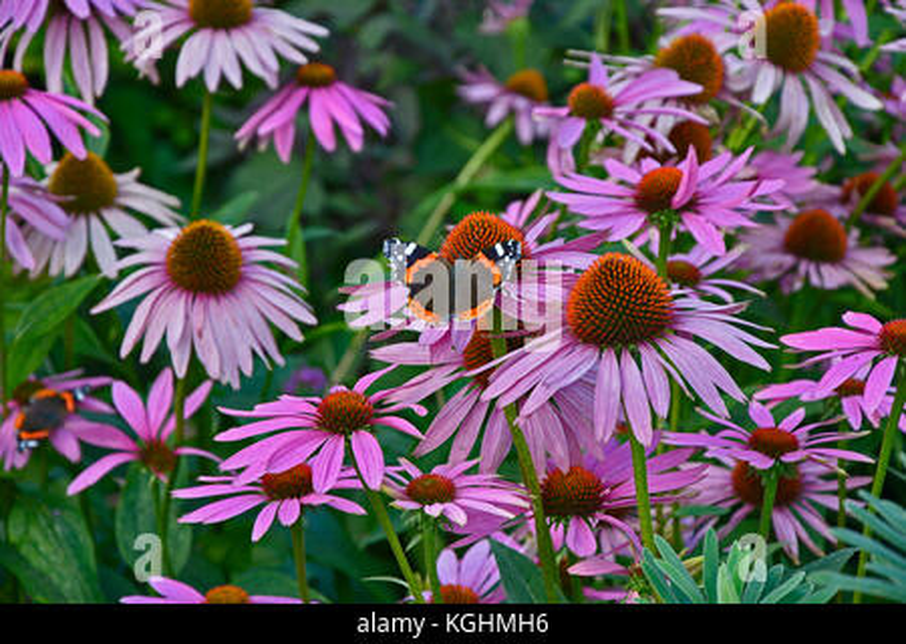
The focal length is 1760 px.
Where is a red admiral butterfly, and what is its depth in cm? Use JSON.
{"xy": [451, 278], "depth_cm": 58.5}
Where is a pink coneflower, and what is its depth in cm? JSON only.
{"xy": [631, 349], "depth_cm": 59.1}
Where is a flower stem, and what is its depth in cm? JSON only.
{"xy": [530, 477], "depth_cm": 58.3}
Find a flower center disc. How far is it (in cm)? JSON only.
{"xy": [619, 302], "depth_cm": 58.7}
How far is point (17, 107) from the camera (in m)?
0.791
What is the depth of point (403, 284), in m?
0.603
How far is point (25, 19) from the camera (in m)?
0.785
